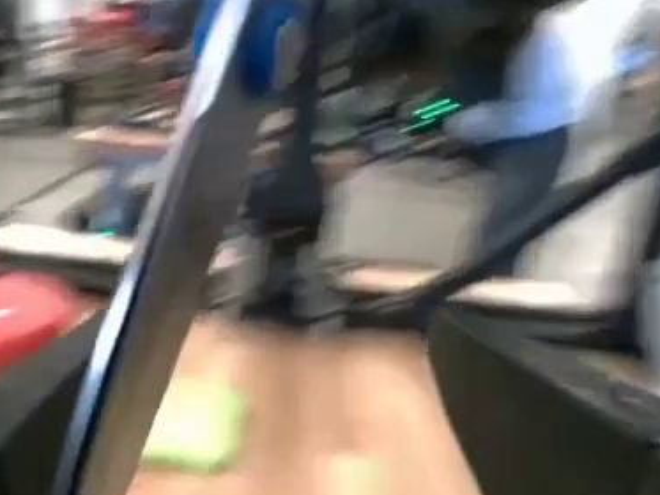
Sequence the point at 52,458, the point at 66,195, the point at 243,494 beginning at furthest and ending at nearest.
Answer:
the point at 66,195, the point at 243,494, the point at 52,458

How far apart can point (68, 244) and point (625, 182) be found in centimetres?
62.7

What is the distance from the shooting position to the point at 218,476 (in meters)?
0.38

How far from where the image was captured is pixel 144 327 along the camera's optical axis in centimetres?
7.8

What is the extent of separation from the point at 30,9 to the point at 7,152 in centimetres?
118.3

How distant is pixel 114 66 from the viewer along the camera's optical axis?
4482mm

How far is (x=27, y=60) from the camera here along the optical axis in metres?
4.42

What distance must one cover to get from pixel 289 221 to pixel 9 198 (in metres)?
3.43

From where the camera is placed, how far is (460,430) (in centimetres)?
10.1

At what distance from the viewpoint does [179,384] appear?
1.551 ft

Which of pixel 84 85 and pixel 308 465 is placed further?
pixel 84 85

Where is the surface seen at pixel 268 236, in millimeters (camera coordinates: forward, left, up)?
(589, 65, 12)

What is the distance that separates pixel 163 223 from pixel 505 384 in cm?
5.4

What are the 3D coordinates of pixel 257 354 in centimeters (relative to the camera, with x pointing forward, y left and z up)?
(53.7, 6.9, -10.0)

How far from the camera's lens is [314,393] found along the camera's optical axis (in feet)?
1.61

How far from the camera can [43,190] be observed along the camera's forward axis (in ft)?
11.79

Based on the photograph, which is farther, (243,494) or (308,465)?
(308,465)

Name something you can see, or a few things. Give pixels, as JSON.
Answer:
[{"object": "steel blade", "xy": [186, 214]}]
